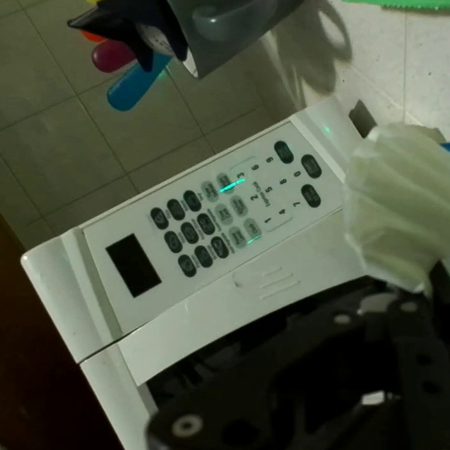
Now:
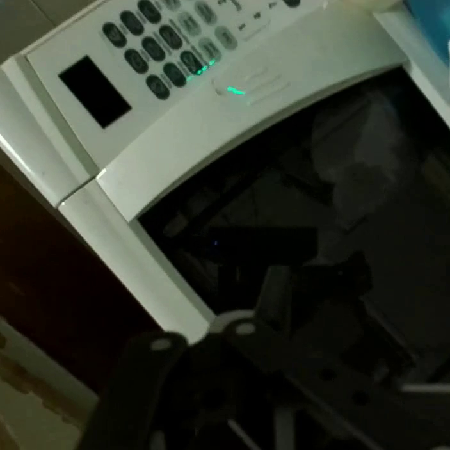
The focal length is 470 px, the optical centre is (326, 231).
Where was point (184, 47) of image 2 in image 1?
[216, 233]
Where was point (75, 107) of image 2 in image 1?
[114, 277]
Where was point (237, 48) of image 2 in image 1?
[260, 238]
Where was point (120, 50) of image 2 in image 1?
[162, 232]
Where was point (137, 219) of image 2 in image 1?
[146, 384]
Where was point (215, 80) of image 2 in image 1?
[235, 274]
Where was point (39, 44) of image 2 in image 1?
[96, 221]
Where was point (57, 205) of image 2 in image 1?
[80, 362]
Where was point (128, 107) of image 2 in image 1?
[158, 280]
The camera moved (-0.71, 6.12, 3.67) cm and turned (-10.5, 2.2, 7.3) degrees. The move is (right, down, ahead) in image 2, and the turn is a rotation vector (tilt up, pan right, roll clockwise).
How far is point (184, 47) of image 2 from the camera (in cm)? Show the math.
Same point in image 1: (216, 233)
Lens distortion: small
With the camera's turn undone = (216, 233) rotated by (10.5, -2.2, -7.3) degrees = (191, 161)
Parallax in y = 161 - 47 = 114 px
Pixels from centre = 161 - 231 = -70 px
Depth = (focal length * move down - pixels from centre * move ahead) / parallax = (470 * 6.12 - (-70) * 3.67) / 114 = (2876.4 - (-256.9)) / 114 = 3133.3 / 114 = 27.5 cm
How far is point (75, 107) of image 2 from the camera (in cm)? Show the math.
Same point in image 1: (114, 277)
Lens distortion: small
With the camera's turn undone = (114, 277) rotated by (10.5, -2.2, -7.3) degrees = (96, 219)
Parallax in y = 219 - 107 = 112 px
Pixels from centre = 219 - 231 = -12 px
Depth = (focal length * move down - pixels from centre * move ahead) / parallax = (470 * 6.12 - (-12) * 3.67) / 112 = (2876.4 - (-44.04)) / 112 = 2920.44 / 112 = 26.1 cm
